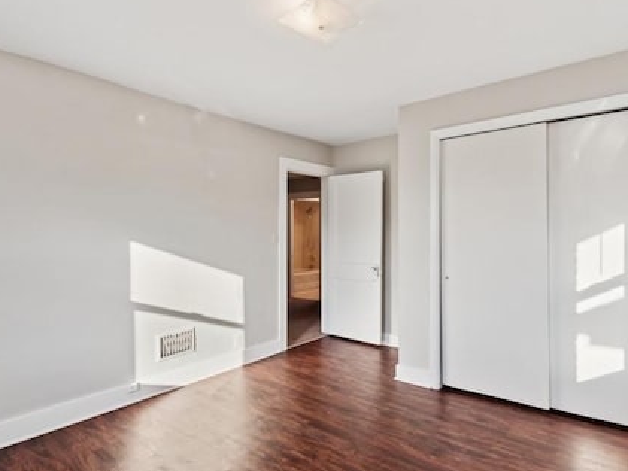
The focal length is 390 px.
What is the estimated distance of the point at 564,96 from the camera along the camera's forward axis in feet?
8.74

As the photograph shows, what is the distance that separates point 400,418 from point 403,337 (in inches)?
32.4

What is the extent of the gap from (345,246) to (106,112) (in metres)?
2.89

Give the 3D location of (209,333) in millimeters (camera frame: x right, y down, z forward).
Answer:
(-960, 896, 3602)

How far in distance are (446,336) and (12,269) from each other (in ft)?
10.4

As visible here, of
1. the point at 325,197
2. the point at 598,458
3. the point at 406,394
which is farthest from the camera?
the point at 325,197

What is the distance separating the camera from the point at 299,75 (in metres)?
2.79

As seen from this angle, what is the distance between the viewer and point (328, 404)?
2944 millimetres

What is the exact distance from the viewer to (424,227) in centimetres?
334

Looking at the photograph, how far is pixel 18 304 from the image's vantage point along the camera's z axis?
2448mm

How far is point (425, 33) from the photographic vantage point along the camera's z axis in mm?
2199

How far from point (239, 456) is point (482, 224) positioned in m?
2.37

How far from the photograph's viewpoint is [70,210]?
2.69 m

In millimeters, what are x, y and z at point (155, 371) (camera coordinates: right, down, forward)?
(-1280, 1102, 3180)

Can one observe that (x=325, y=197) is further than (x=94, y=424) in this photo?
Yes

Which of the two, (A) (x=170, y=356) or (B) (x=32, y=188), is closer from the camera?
(B) (x=32, y=188)

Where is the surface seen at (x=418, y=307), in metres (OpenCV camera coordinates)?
(0.90, 0.62, 3.36)

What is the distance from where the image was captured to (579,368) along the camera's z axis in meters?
2.69

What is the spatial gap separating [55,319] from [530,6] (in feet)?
11.1

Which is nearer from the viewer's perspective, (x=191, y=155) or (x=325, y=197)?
(x=191, y=155)

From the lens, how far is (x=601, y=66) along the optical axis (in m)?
2.52

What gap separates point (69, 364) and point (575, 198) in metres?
3.66

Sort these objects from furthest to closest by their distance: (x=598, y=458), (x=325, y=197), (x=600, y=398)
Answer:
(x=325, y=197) → (x=600, y=398) → (x=598, y=458)
